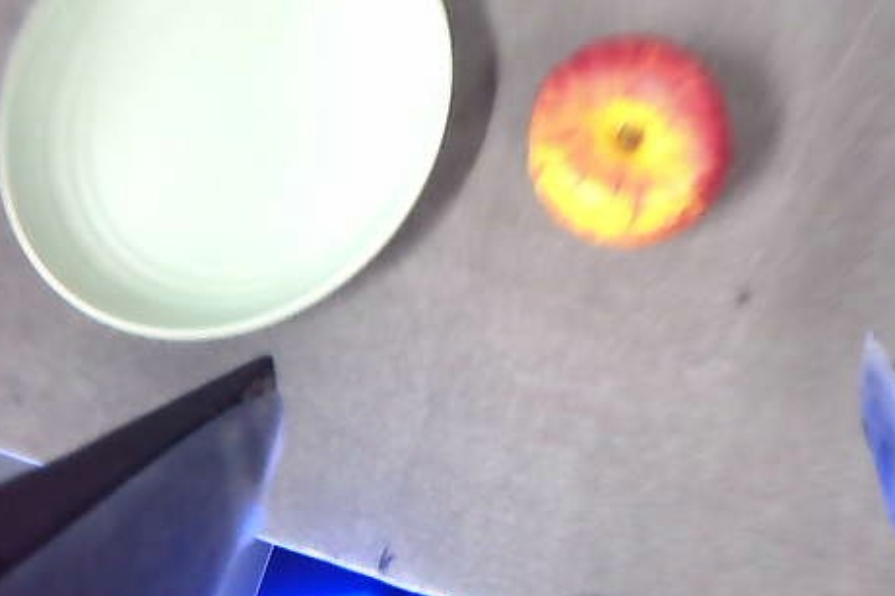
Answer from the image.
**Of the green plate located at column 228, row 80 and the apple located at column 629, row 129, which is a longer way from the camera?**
the green plate

